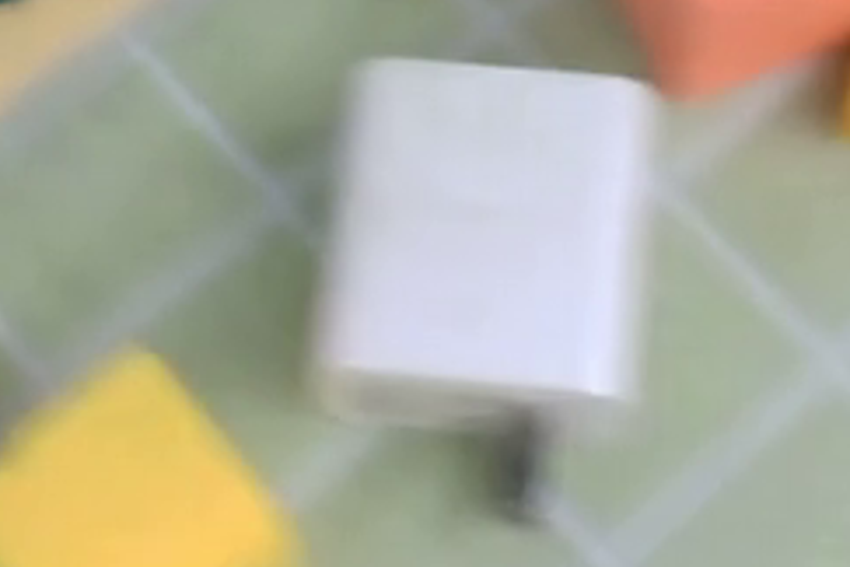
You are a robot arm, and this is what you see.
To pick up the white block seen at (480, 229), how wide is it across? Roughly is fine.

5 cm

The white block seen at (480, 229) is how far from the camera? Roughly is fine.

32 cm

